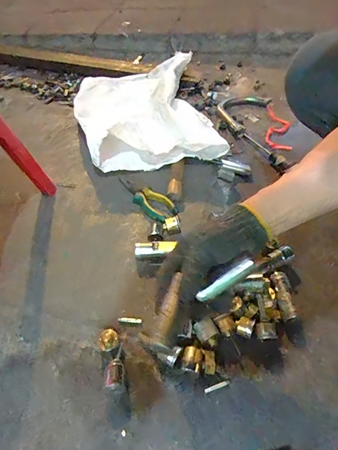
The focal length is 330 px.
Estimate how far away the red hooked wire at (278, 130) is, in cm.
86.4
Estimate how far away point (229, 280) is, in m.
0.372
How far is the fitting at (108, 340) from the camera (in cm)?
45.5
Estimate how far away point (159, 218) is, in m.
0.611
